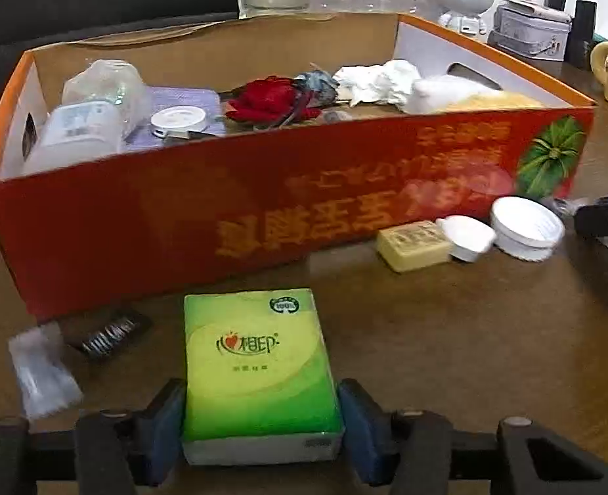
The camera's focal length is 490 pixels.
Please tell me the depth of the spot at pixel 595,66 as seen from the camera. No need to be exact.
Answer:
56 cm
Which has the lower depth value, the spot at pixel 567,272 or the spot at pixel 225,437?
Answer:
the spot at pixel 225,437
Distance of the spot at pixel 482,269 from camera < 13 cm? Answer yes or no.
Answer:
no
Relative to the camera, is the spot at pixel 490,63 nearer than the spot at pixel 136,455? Answer yes or no.
Answer:
no
i need the depth for the spot at pixel 602,69
No need to be exact.
Answer:
55 cm
